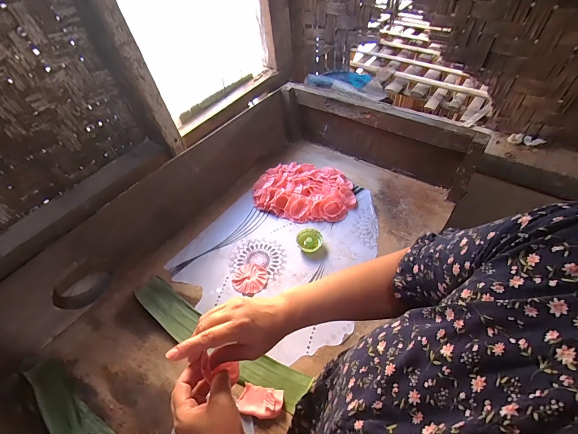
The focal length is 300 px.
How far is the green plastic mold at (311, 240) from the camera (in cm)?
71.8
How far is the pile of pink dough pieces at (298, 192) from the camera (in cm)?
82.2
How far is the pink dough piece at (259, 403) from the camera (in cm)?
51.5
